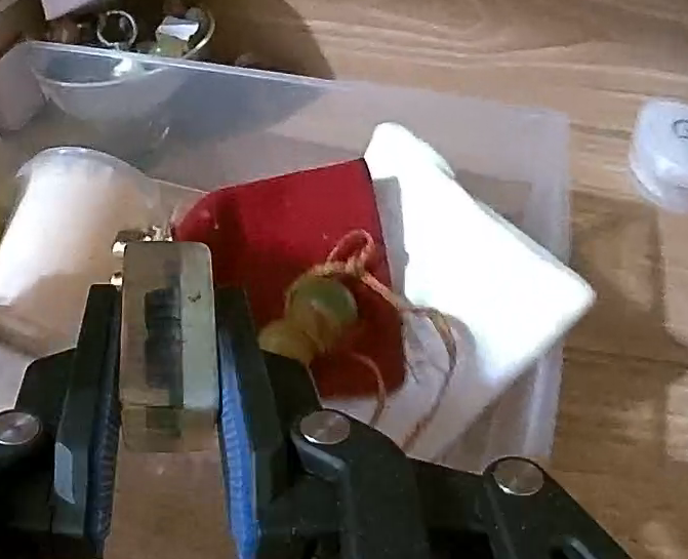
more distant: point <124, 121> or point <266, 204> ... Point <124, 121>.
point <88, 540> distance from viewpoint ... 7 centimetres.
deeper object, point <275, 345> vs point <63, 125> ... Point <63, 125>.
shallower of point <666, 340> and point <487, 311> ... Point <487, 311>.
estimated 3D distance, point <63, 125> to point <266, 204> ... 17 centimetres.
